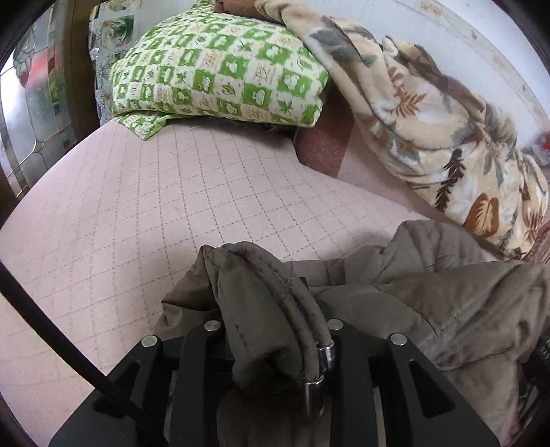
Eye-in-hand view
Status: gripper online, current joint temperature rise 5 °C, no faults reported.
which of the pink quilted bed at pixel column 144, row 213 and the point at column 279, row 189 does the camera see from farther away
point at column 279, row 189

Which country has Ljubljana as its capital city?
Slovenia

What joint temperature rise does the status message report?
5 °C

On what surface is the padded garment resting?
A pale pink quilted bed

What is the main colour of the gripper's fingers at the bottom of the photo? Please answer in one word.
Black

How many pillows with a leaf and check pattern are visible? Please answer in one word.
One

